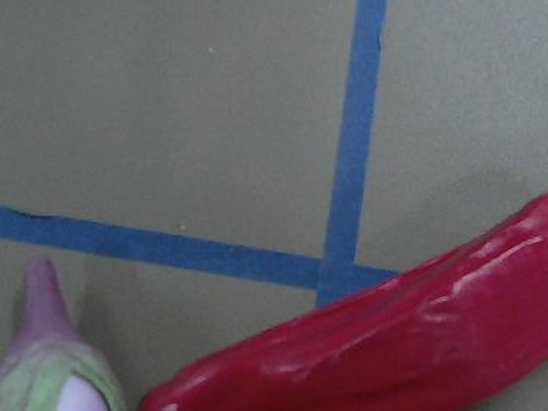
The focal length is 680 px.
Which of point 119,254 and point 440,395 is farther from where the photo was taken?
point 119,254

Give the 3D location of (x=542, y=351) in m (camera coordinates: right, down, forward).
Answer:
(0.070, 0.038, 0.173)

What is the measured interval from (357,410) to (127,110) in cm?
11.5

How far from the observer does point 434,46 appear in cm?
22.1

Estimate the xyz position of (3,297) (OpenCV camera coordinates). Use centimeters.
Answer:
(-8.0, 2.7, 20.2)

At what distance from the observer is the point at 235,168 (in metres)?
0.211

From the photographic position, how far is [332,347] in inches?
6.76

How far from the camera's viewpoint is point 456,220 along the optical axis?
0.681 feet

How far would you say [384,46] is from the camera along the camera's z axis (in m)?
0.221

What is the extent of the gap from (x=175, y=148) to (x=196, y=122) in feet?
0.035

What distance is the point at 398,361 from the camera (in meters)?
0.169

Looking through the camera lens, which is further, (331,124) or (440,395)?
(331,124)

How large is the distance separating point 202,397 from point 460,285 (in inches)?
2.86

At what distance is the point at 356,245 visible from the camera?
0.676 feet

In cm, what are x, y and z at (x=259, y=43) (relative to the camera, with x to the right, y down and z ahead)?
(-0.5, -5.3, 22.1)

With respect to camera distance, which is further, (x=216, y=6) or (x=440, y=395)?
(x=216, y=6)

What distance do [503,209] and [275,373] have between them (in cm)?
9.0

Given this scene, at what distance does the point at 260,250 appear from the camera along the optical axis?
0.674ft

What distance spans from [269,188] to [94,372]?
0.074m

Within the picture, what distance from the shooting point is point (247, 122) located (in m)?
0.215

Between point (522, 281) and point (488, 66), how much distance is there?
0.261ft
